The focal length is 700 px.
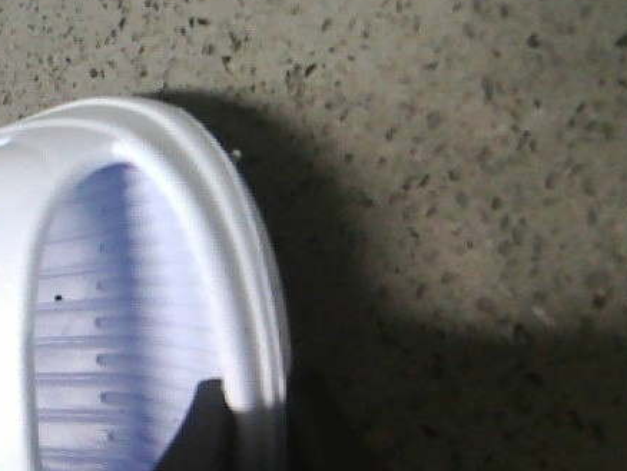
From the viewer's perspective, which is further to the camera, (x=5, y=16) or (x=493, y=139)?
(x=5, y=16)

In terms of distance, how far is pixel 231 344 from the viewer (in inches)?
4.21

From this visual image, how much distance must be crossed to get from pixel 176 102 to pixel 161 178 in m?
0.052

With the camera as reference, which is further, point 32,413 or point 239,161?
point 239,161

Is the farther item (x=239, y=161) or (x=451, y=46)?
(x=239, y=161)

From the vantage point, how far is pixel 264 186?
154mm

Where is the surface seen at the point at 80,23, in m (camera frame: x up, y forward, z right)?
(0.057, 0.187, -0.063)

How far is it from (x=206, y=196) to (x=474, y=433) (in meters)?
0.064

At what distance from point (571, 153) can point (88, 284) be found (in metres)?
0.100

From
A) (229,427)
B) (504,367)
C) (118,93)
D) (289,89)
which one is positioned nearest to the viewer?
(229,427)

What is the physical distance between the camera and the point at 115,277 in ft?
0.483

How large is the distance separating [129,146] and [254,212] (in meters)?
0.027

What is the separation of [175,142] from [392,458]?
73mm

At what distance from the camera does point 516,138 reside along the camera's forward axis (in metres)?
0.127

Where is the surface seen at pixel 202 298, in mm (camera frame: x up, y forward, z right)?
(-12, 134, -21)

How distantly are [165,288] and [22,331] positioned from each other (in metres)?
0.030

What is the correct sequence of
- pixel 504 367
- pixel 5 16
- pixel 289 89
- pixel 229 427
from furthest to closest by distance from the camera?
pixel 5 16
pixel 289 89
pixel 504 367
pixel 229 427

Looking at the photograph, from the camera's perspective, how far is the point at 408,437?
135 mm

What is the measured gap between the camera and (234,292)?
4.34 inches

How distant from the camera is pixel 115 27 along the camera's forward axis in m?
0.181

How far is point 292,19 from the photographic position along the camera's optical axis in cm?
15.2

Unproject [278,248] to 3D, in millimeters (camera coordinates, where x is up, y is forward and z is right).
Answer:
(-3, 152, -8)

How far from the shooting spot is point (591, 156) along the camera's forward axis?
121 millimetres
